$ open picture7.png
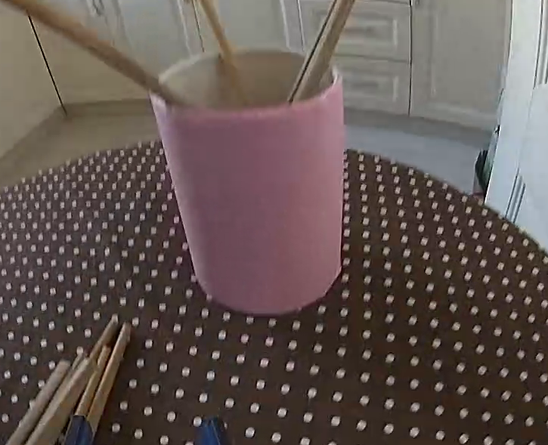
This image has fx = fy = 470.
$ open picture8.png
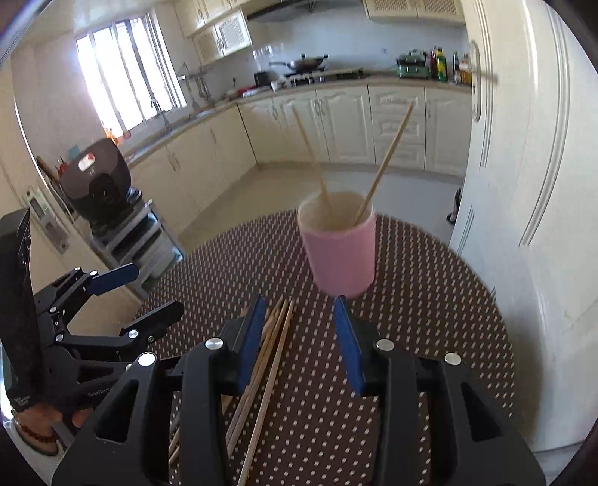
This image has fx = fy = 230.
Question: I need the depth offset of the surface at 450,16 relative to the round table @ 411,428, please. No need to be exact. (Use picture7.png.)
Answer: ~126 cm.

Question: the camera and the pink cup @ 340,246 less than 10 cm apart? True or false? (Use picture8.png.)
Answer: False.

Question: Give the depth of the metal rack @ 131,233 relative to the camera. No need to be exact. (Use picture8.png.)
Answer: ~76 cm.

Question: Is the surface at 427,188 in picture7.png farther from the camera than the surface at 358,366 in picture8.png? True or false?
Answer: True.

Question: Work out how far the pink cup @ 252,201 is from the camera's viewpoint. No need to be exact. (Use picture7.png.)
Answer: ~18 cm.

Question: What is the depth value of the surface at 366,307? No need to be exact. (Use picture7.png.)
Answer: ~22 cm.

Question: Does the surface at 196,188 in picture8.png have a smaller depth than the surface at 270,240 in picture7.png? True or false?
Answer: False.

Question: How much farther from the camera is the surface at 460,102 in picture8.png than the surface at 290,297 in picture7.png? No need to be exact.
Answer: 78 cm.

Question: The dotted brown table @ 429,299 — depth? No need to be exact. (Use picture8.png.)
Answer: ~24 cm.

